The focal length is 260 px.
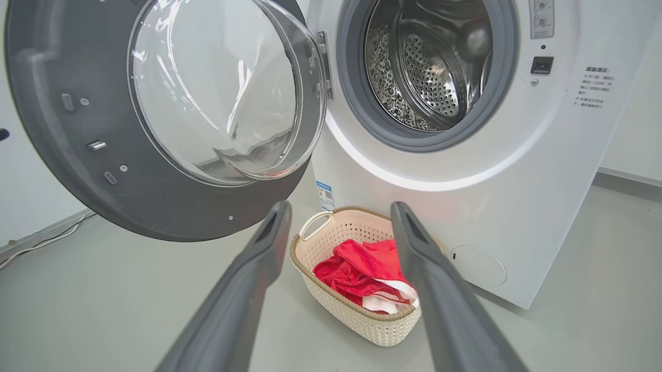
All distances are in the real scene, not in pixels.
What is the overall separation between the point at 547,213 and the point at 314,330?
47.2 centimetres

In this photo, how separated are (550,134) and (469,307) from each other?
0.38 metres

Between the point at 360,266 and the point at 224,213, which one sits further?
the point at 360,266

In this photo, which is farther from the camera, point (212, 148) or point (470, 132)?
point (470, 132)

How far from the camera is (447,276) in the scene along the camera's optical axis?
7.3 cm

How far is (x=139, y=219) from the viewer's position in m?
0.30

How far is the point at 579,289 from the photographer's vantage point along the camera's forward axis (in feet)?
1.63

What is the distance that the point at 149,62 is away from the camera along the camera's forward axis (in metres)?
0.27

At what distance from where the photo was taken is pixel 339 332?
20.59 inches

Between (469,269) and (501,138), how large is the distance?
10.86 inches

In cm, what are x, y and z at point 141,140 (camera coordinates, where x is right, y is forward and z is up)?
(-21.2, 28.1, 7.7)

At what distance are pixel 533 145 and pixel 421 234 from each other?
1.193 feet

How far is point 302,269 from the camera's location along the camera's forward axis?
1.681ft

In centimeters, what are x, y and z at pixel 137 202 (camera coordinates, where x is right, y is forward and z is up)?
(-22.4, 29.1, 0.6)

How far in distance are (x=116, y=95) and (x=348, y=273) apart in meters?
0.46

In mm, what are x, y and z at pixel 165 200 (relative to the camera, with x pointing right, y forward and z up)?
(-207, 318, 9)

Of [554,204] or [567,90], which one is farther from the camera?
[554,204]

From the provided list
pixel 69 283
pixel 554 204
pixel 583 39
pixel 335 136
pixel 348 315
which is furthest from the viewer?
pixel 69 283

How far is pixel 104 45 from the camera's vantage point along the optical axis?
0.23 meters

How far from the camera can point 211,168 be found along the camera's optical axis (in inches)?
13.85

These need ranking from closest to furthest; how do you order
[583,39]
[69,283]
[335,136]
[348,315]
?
[583,39], [348,315], [335,136], [69,283]

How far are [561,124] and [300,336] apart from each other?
565 millimetres

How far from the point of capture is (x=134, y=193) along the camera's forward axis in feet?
0.94
